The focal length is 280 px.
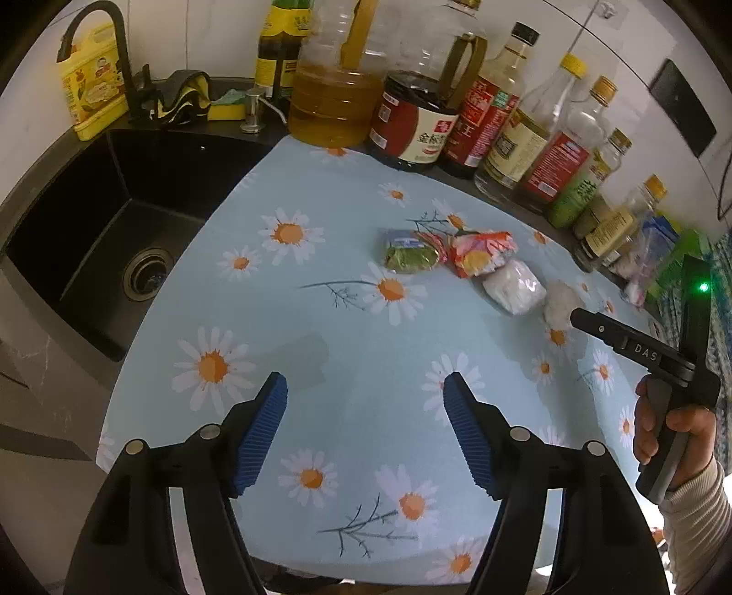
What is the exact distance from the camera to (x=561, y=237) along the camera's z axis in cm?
36.7

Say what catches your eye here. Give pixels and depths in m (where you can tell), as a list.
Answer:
- black sink (104, 247)
- black tap (122, 50)
- pale blue daisy-print cloth (347, 330): 0.216 m

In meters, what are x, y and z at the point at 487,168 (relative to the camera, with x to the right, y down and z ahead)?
(0.162, -0.185, 0.324)

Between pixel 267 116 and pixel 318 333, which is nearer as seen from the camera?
pixel 318 333

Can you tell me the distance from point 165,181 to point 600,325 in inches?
25.11

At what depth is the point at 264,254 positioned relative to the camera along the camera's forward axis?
0.752 ft

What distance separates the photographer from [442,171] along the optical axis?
1.166 ft

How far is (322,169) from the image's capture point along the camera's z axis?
0.297 meters

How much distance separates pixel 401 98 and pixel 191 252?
10.53 inches

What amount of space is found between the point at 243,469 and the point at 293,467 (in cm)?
11.2

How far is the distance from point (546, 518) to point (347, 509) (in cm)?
19.5

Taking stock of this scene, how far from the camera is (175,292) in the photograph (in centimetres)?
19.2

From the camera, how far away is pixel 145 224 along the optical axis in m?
0.413

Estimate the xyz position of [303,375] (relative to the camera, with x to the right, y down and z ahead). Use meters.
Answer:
(-0.045, 0.049, 0.192)

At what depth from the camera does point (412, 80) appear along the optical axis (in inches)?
9.64

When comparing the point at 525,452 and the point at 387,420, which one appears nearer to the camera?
the point at 525,452

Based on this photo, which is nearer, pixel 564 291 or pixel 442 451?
pixel 442 451

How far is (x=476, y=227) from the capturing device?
1.025ft
